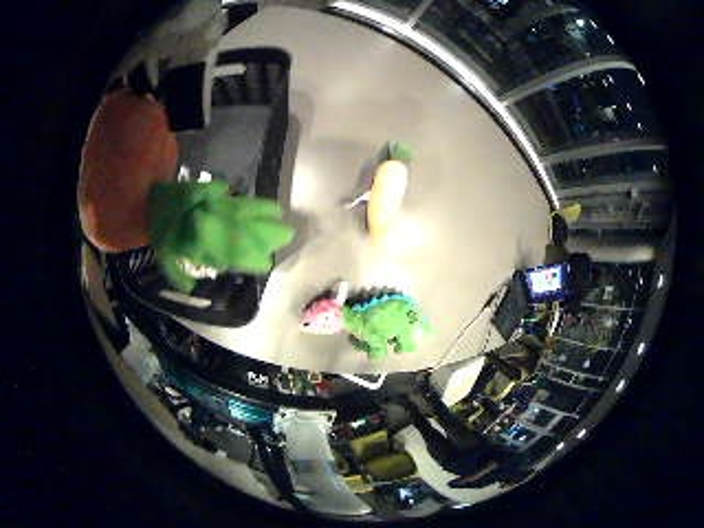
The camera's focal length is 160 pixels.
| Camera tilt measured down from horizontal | 70 degrees |
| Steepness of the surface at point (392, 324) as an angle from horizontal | 17 degrees |
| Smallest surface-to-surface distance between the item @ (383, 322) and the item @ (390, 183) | 91 millimetres |
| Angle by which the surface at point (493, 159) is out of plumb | 90 degrees |
